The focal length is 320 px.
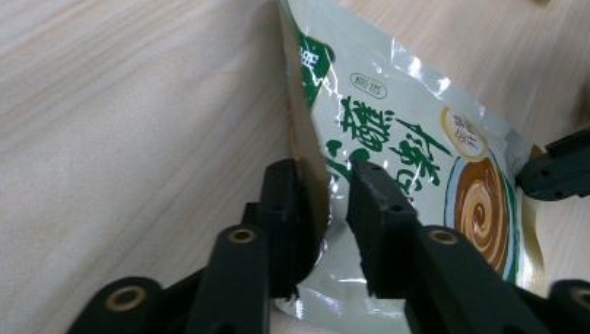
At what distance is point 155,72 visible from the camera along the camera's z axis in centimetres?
11.6

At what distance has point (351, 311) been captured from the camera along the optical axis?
0.311 feet

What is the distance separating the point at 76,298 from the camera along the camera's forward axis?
9.1cm

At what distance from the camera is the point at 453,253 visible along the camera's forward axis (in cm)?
6.3

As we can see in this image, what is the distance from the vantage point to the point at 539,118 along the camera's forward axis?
0.621 feet

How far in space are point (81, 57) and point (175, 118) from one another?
37mm

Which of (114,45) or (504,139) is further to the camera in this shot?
(504,139)

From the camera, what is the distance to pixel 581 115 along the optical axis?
206 millimetres

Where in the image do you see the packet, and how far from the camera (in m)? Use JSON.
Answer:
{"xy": [393, 137], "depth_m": 0.123}

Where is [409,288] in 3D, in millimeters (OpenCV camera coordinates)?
(27, 29, 74)

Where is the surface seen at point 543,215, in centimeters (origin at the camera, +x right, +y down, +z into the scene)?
(13.3, 2.6, 16.8)

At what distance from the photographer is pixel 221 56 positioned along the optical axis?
0.417 ft

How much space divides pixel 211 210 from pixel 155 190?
19 mm

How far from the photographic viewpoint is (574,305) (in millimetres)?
54

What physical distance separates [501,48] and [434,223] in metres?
0.147

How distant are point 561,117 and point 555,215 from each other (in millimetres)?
68

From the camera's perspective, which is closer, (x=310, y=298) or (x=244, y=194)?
(x=310, y=298)

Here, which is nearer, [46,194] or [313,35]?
[46,194]
